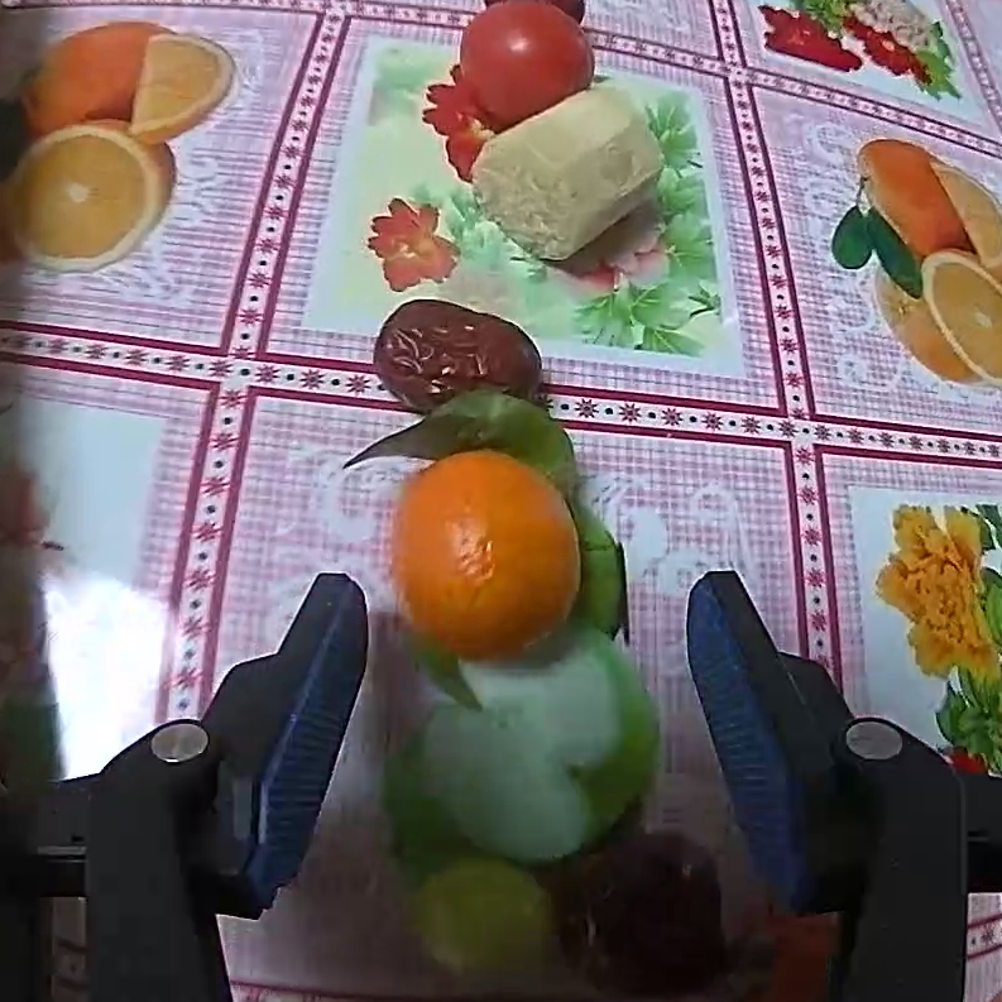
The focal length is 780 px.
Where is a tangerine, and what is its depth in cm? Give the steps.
Location: (485, 554)
Edge pixels: (476, 450), (494, 659)
Span in pixels = √((494 - 476)² + (659 - 450)²) = 210 px
Actual span ≈ 3.3 cm
Distance = focal length × actual span / span in pixels = 780 × 3.3 / 210 = 12.3 cm
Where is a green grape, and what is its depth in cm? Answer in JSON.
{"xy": [483, 914], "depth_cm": 10.1}
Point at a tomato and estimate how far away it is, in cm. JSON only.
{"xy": [527, 61], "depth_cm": 17.5}
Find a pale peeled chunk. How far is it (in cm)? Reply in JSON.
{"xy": [571, 175], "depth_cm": 16.0}
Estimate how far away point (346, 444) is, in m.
0.149
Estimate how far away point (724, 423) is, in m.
0.167
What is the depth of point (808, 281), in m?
0.190
